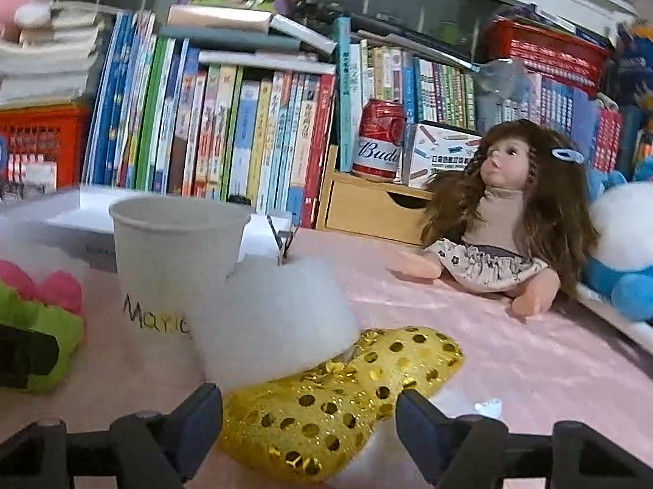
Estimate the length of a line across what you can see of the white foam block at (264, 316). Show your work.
Physical span ≈ 7.4 cm
Edges: (194, 341), (342, 290)
Span in the image = √((342 − 194)² + (341 − 290)²) = 157 px
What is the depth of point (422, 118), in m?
0.67
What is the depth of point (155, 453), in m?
0.08
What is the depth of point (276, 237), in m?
0.43
